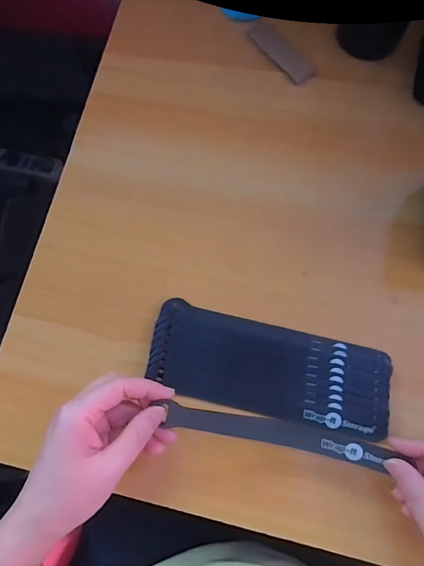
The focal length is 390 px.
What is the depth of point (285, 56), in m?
0.430
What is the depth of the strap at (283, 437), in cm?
30.5
